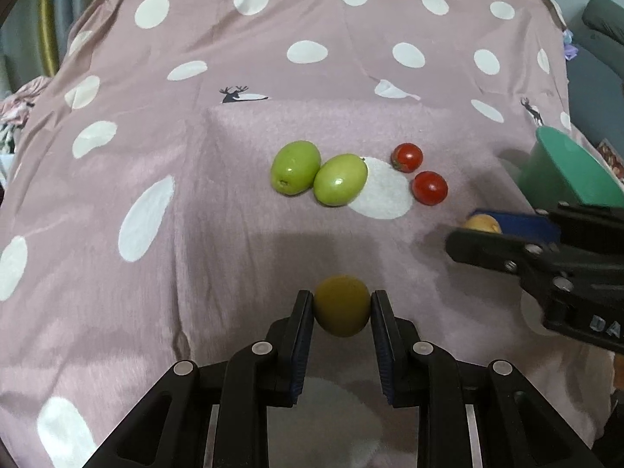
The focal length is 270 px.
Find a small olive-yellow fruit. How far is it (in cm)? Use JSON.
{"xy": [342, 311], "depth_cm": 10.8}
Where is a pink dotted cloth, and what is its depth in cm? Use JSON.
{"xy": [216, 237], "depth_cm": 15.6}
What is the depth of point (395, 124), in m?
0.260
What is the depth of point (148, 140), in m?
0.209
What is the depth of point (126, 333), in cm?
11.1
